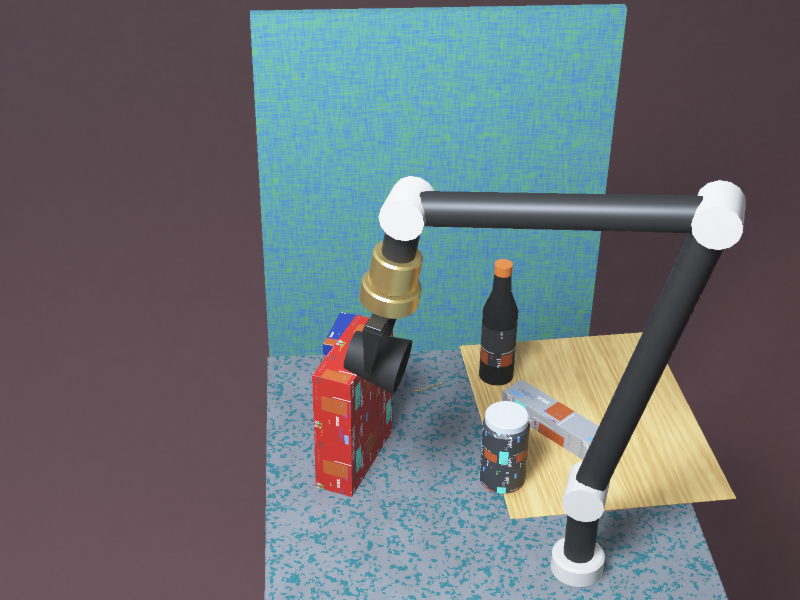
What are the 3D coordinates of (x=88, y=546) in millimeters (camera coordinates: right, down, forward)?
(-749, 593, 3093)

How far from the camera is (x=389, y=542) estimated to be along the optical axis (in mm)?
1913

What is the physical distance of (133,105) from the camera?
16.626 ft

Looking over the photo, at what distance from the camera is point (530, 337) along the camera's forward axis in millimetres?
2727

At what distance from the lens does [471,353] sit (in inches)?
90.59

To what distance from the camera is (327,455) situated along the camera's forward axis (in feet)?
6.44

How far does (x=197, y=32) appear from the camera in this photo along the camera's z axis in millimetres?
5674

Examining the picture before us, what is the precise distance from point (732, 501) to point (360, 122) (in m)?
1.50

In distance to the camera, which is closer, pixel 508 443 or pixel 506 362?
pixel 508 443

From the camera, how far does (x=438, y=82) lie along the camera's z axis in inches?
93.58

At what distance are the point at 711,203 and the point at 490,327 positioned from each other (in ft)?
2.42

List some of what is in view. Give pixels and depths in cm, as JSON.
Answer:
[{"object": "bottle", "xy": [499, 329], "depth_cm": 215.8}]

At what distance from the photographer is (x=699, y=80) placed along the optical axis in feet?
17.46

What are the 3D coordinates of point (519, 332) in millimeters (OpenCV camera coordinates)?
(252, 69, 2717)

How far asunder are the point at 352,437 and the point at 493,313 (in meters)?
0.36

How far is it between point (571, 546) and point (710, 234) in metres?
0.56

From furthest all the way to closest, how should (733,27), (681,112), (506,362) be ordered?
(733,27)
(681,112)
(506,362)

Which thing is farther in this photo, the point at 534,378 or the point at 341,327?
the point at 534,378
